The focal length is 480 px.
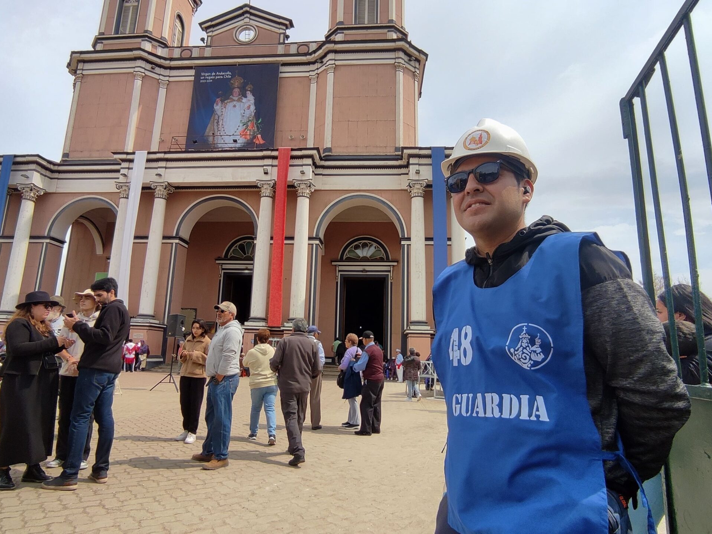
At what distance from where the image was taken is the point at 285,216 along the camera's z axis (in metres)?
17.3

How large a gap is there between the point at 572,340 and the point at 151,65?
24267mm

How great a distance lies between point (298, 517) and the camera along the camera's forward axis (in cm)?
361

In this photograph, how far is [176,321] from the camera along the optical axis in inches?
585

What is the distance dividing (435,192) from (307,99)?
764 cm

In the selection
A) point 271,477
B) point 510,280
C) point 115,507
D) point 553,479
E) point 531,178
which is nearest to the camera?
point 553,479

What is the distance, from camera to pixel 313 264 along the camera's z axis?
1768 cm

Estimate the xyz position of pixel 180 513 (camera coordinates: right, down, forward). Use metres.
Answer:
(-1.33, 1.87, 3.55)

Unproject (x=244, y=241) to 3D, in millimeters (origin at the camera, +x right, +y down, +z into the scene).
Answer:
(-5110, -1158, 21506)

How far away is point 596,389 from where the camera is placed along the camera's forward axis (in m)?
1.19

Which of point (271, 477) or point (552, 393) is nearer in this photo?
point (552, 393)

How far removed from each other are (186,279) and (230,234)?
2826 millimetres

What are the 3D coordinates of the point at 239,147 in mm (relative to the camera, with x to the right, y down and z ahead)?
(-4870, -4947, 19577)

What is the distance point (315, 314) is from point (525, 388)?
16.5 m

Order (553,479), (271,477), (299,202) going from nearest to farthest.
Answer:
(553,479)
(271,477)
(299,202)

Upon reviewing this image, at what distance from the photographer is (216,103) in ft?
67.0

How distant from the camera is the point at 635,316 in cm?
115

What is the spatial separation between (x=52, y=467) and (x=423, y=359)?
1245cm

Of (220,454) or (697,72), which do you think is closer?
(697,72)

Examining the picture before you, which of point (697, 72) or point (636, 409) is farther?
point (697, 72)

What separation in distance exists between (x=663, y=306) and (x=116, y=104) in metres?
23.1

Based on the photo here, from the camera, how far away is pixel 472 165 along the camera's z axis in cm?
158

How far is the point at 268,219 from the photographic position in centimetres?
1762
